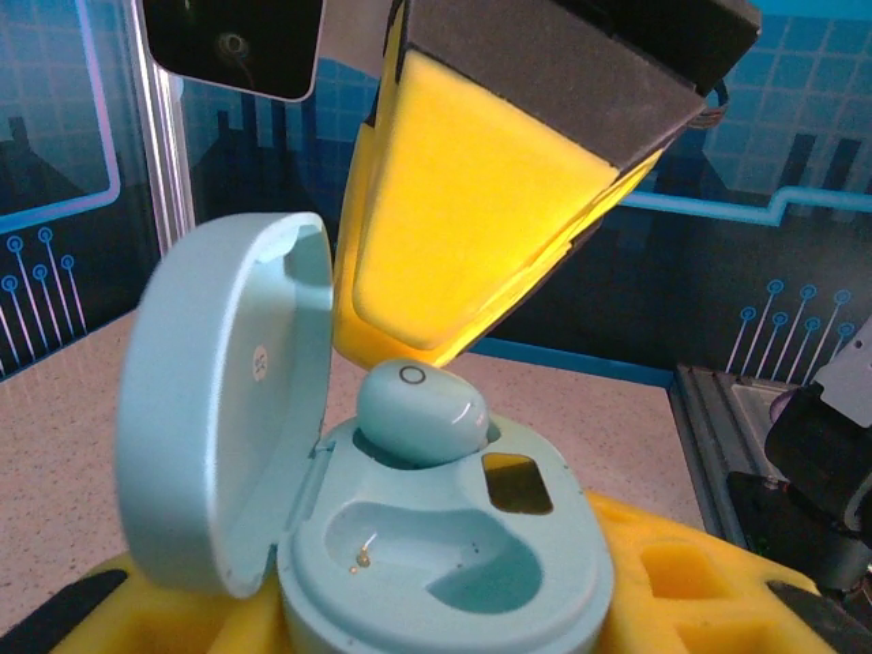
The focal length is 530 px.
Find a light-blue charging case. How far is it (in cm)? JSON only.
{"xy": [395, 559], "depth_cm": 6.6}
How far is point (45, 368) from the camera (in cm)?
57.9
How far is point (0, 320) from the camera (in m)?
0.567
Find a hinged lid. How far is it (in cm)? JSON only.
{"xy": [210, 333], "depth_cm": 5.1}
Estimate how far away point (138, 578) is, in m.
0.061
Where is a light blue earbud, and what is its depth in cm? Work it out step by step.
Pixel: (423, 414)
Edge pixels: (360, 392), (487, 439)
Size in pixels = √((487 − 360)² + (439 − 392)²) = 135 px
True size ≈ 2.1 cm
Depth = focal length × true size ÷ size in pixels = 530 × 2.1 ÷ 135 = 8.2 cm
